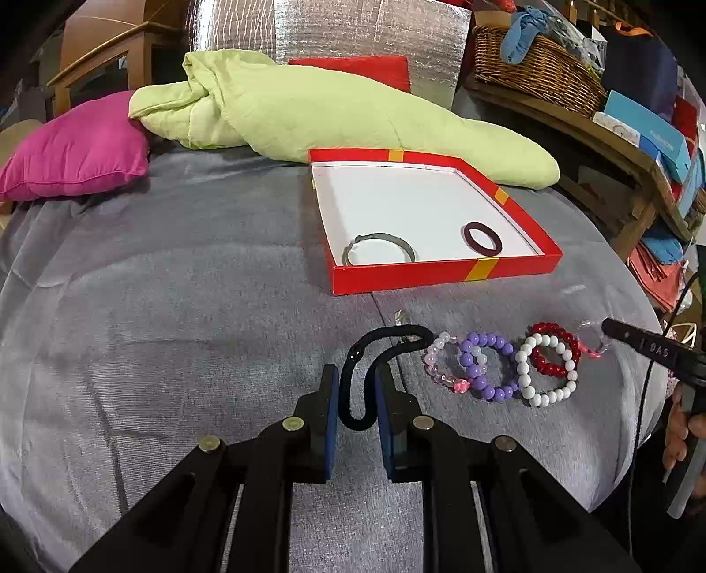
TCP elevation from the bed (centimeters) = 3.5
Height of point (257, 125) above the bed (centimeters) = 7.9
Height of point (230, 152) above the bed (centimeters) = 2.5
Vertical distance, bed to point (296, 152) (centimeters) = 2.6
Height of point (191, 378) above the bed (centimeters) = 0.0
